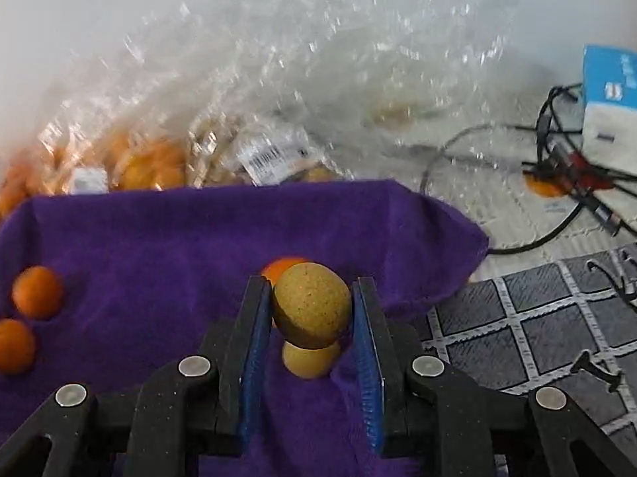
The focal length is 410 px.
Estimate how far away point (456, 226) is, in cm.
23.4
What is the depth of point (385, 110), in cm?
32.2
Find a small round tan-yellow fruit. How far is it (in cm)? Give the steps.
Pixel: (311, 297)
Opposite edges: (311, 262), (311, 349)
Apparent size = 349 - 262 = 87 px
True size ≈ 2.5 cm
Distance from the camera = focal length * true size / apparent size = 410 * 2.5 / 87 = 11.8 cm
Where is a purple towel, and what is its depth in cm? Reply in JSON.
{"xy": [150, 267], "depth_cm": 26.9}
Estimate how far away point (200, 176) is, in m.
0.300
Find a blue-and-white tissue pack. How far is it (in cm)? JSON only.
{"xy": [632, 119], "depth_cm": 23.4}
